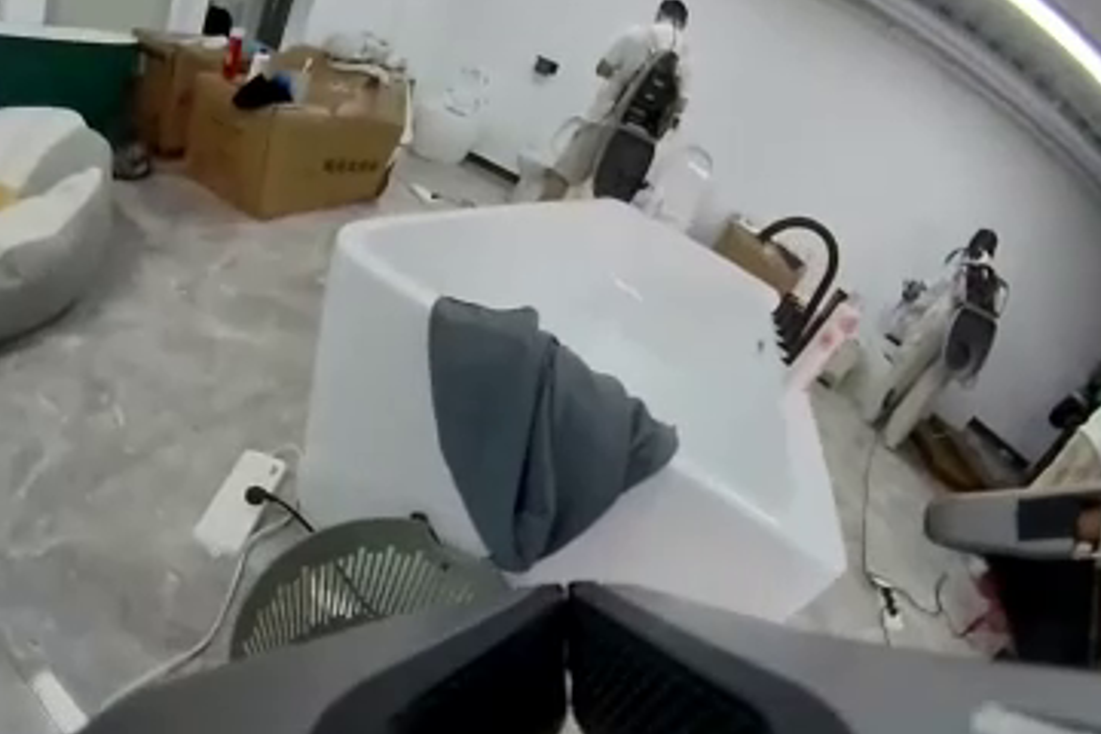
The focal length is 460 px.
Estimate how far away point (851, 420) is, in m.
2.690
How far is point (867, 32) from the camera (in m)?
2.549
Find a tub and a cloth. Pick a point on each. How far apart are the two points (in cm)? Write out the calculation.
Tub: at (711, 478), depth ≈ 44.0 cm
Cloth: at (527, 423), depth ≈ 40.0 cm
Difference across the image ≈ 19.1 cm
Depth difference = 44.0 - 40.0 = 4.0 cm
Distance = √(difference across the image² + depth difference²) = √(19.1² + 4.0²) = 19.5 cm
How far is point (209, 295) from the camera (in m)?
1.140
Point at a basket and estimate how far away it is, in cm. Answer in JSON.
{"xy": [353, 576], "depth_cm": 57.7}
